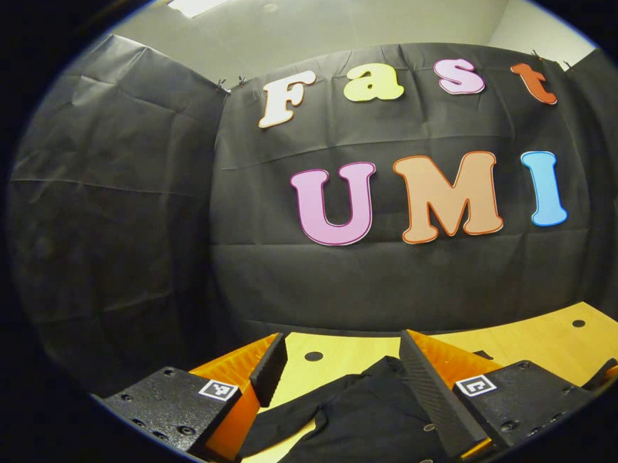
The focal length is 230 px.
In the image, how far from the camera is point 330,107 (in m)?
0.729

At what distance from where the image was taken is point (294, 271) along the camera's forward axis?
77.2 centimetres

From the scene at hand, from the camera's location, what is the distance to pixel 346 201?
0.702m

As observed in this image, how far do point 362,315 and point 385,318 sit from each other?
0.076m

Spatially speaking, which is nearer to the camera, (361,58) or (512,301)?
(512,301)

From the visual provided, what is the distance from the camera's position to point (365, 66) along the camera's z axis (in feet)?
2.159

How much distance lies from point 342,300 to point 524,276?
24.56 inches

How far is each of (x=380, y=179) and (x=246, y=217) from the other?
1.736 ft

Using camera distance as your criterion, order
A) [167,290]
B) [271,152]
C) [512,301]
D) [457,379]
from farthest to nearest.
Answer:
[271,152] > [167,290] > [512,301] > [457,379]

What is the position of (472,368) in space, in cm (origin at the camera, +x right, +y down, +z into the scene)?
(7.5, 7.7, 6.7)

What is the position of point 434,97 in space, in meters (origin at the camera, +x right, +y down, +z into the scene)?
(0.408, -0.523, 0.551)

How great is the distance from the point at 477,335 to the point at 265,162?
3.278ft

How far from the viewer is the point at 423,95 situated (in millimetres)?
567

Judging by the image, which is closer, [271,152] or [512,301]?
[512,301]

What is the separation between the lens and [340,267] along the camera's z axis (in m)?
0.706

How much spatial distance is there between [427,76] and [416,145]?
0.358 meters

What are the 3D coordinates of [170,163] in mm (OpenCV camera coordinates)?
(-535, -282, 703)

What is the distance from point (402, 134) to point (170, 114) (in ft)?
2.891

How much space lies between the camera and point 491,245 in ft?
1.667

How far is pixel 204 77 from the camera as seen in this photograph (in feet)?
2.559

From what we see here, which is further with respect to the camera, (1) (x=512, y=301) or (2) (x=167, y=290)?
(2) (x=167, y=290)

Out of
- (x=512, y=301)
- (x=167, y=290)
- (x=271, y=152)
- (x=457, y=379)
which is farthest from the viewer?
(x=271, y=152)

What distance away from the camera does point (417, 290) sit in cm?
60.8
